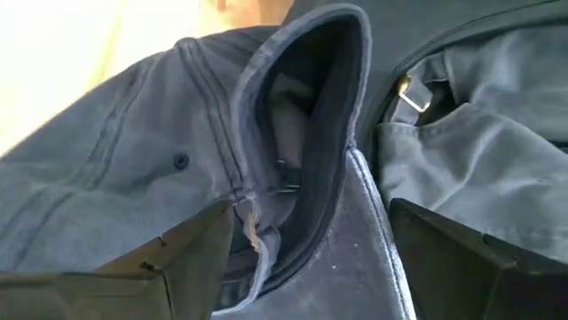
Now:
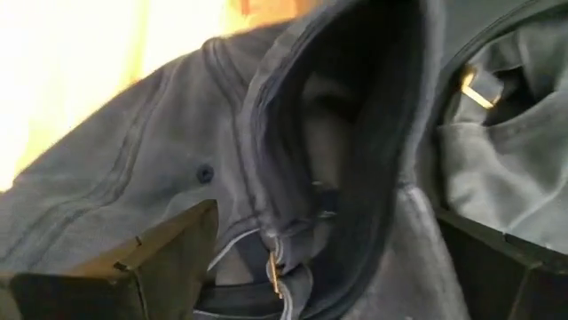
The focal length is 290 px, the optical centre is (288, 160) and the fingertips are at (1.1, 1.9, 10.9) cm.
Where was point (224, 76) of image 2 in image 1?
[200, 74]
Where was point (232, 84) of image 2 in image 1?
[206, 81]
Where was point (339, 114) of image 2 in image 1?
[299, 107]
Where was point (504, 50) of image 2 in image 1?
[435, 65]
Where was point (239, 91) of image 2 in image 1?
[212, 87]
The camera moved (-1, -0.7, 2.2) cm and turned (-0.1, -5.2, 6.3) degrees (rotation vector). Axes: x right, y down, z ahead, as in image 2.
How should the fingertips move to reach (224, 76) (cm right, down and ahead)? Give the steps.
In image 1: (200, 74)
Lens distortion: small
Corrected for the turn = (200, 74) rotated by (0.1, 5.2, -6.3) degrees = (219, 84)
Disparity in y = 84 - 76 = 8 px, too small to triangulate
Depth ≈ 14.5 cm
Right of the camera = (x - centre x) · depth / focal length = (224 - 288) · 14.5 / 290 = -3.2 cm
Down from the camera = (y - centre y) · depth / focal length = (76 - 160) · 14.5 / 290 = -4.2 cm
From the fingertips = (right, down, depth) - fingertips = (-3.2, -4.2, 14.5) - (1.1, 1.9, 10.9) = (-4.3, -6.1, 3.6) cm
Between the fingers? no
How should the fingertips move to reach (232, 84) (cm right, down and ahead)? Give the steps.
In image 1: (206, 81)
Lens distortion: small
Corrected for the turn = (206, 81) rotated by (0.1, 5.2, -6.3) degrees = (226, 90)
Disparity in x = 226 - 232 = -6 px, too small to triangulate
Depth ≈ 14.4 cm
Right of the camera = (x - centre x) · depth / focal length = (232 - 288) · 14.4 / 290 = -2.8 cm
Down from the camera = (y - centre y) · depth / focal length = (84 - 160) · 14.4 / 290 = -3.8 cm
From the fingertips = (right, down, depth) - fingertips = (-2.8, -3.8, 14.4) - (1.1, 1.9, 10.9) = (-3.9, -5.7, 3.5) cm
Between the fingers? no
